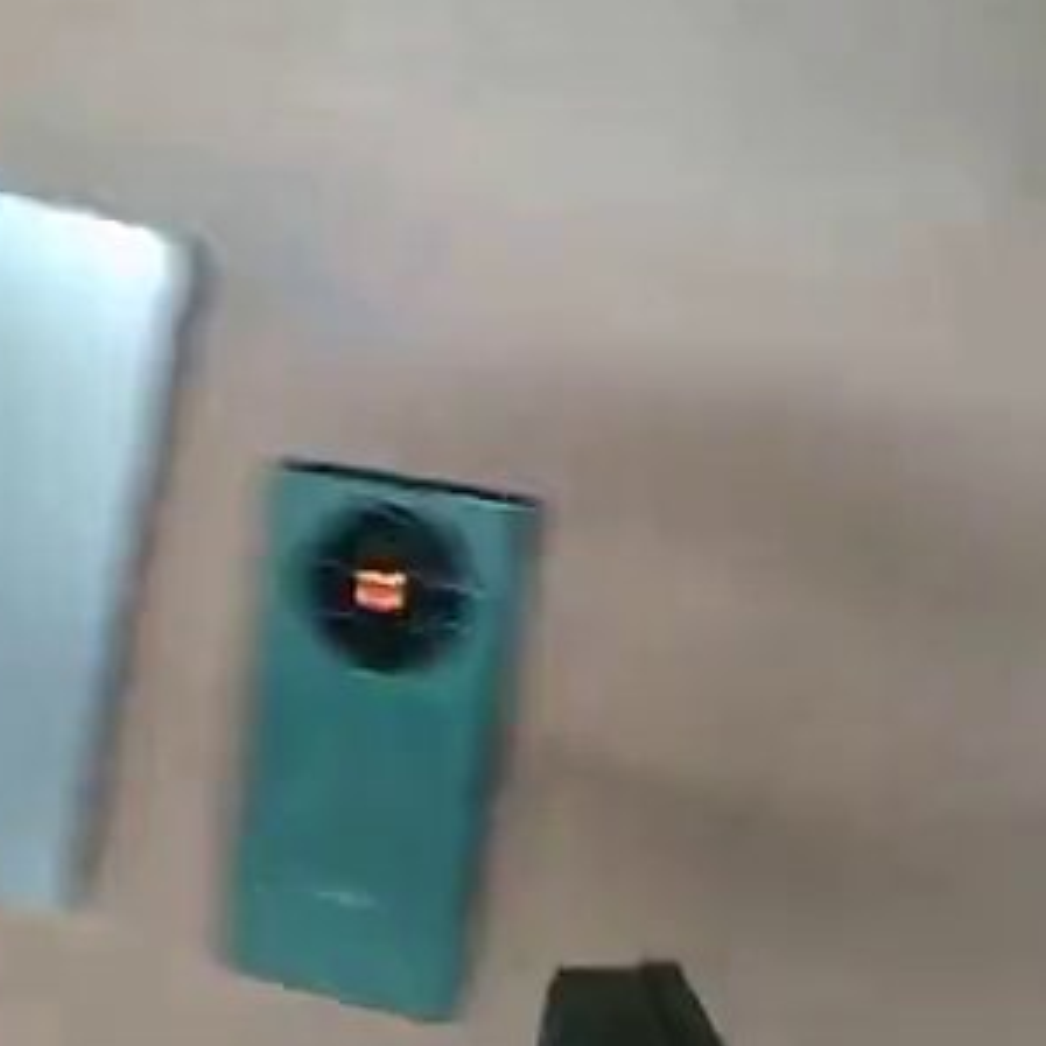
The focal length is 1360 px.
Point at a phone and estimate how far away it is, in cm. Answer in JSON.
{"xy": [372, 732], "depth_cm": 38.2}
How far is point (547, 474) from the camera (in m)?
0.355
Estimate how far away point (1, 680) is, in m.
0.399
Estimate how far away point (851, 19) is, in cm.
31.3
